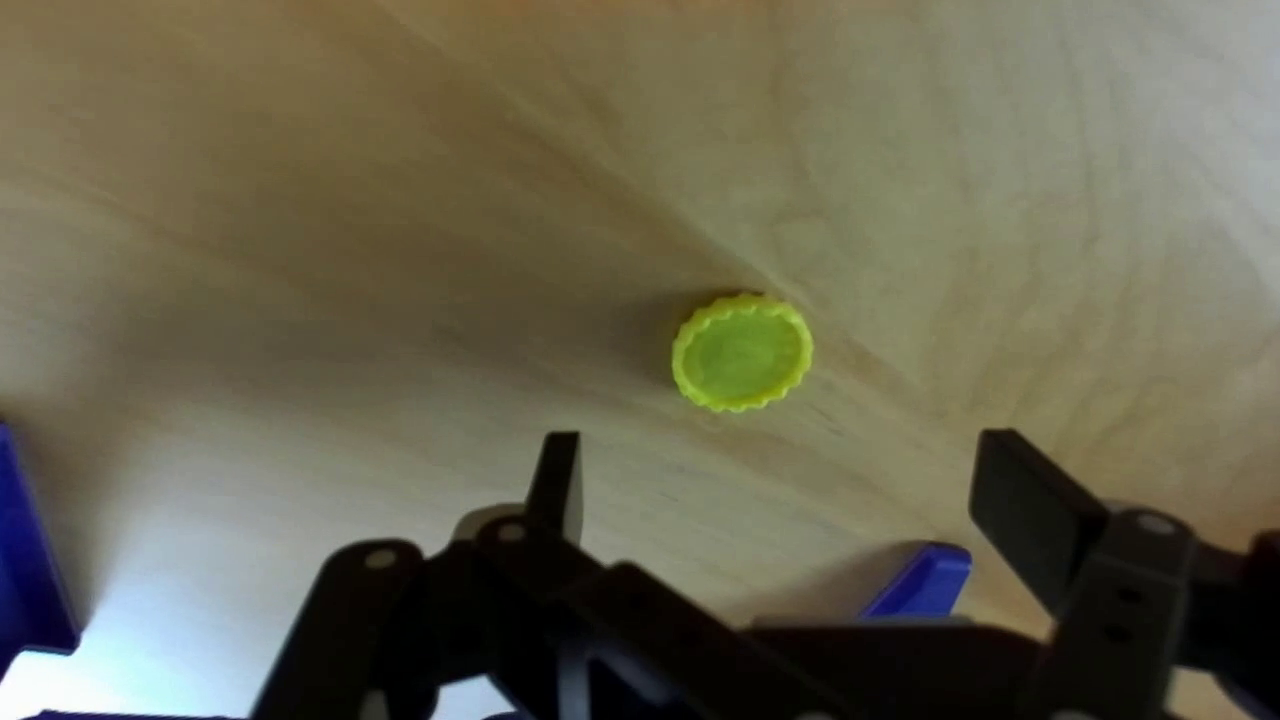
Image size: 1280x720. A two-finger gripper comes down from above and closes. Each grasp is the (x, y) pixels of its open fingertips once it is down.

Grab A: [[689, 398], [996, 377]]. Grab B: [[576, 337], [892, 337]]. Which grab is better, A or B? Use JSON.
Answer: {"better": "B", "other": "slips"}

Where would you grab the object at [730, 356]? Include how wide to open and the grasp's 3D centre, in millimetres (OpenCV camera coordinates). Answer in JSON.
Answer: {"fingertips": [[626, 376], [856, 315]], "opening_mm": 54, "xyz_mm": [22, -4, 169]}

